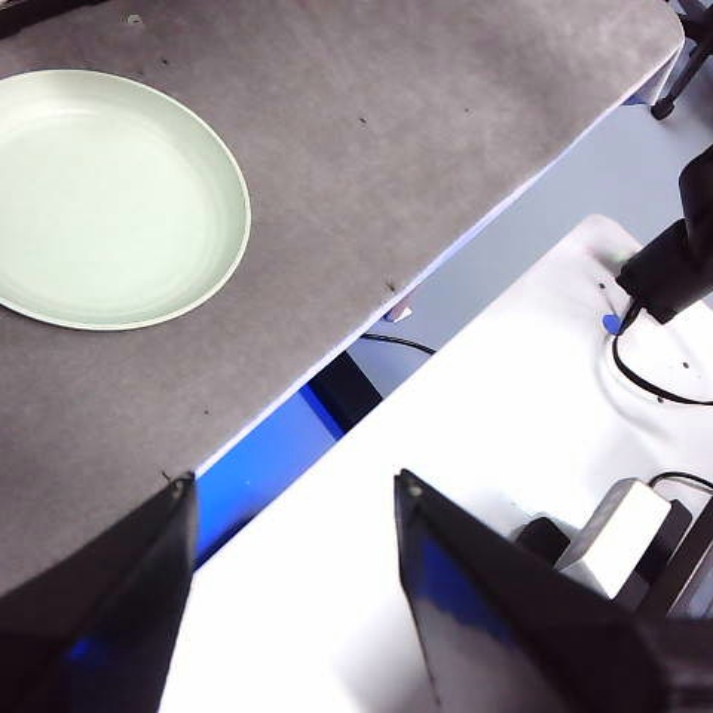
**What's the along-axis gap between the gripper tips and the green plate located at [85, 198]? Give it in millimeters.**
338 millimeters

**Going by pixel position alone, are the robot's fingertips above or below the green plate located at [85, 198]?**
below

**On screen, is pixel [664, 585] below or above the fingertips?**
below

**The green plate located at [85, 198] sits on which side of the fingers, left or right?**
left

